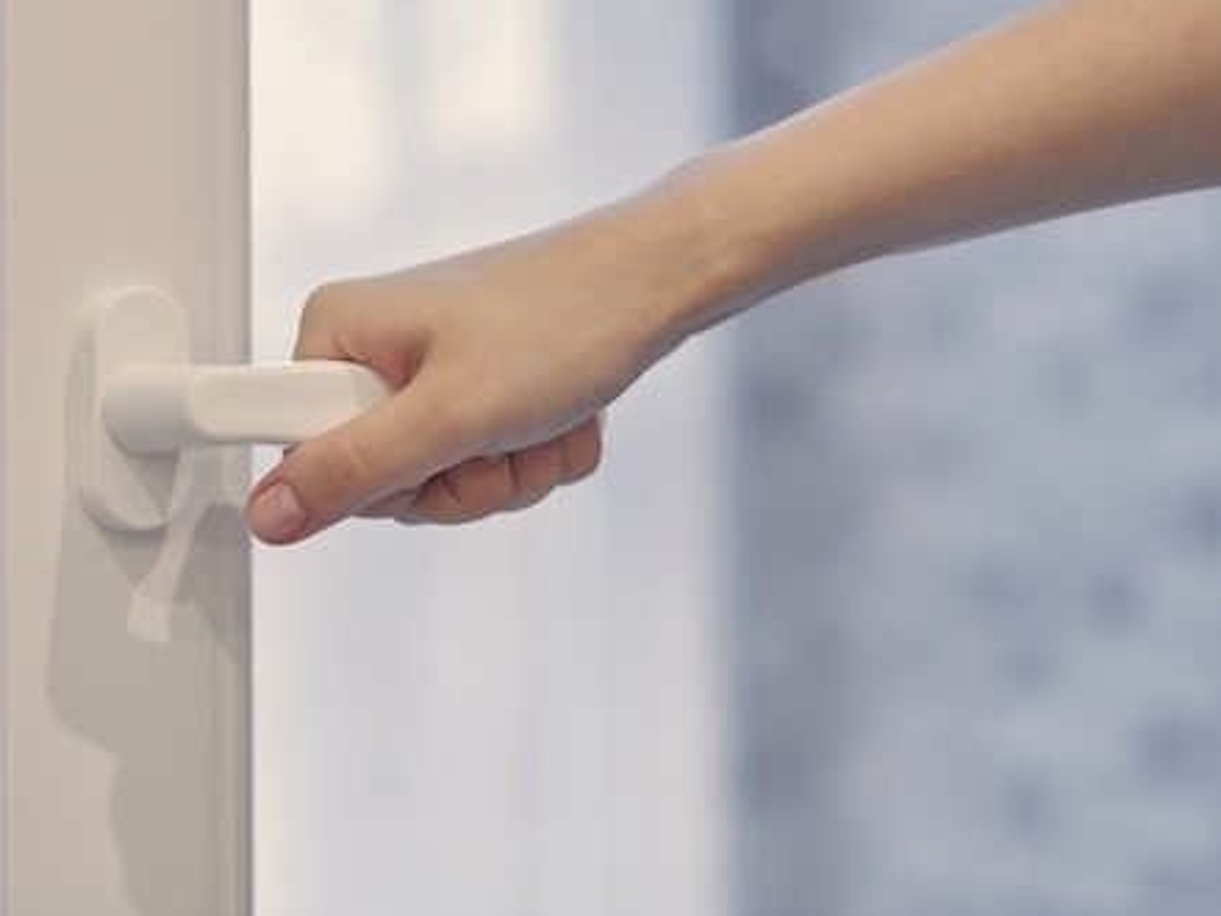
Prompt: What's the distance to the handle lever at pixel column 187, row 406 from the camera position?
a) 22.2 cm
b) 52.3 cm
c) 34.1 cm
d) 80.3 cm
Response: d

